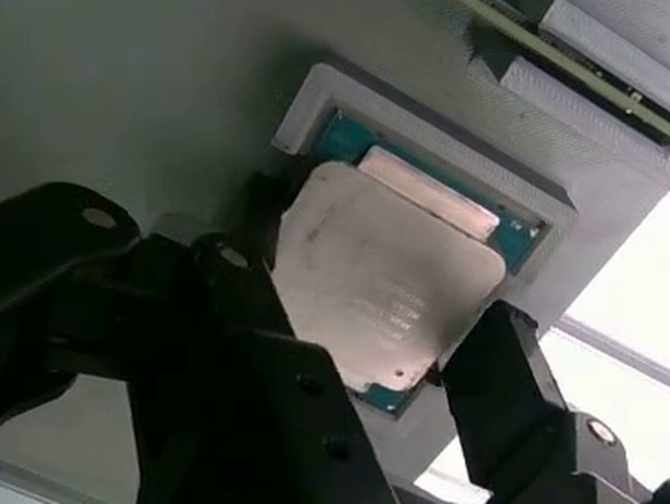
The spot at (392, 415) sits 162 mm from the camera.
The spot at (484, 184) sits 137 mm from the camera.
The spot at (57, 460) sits 188 mm from the camera.
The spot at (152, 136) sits 147 mm from the camera.
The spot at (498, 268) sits 141 mm from the camera.
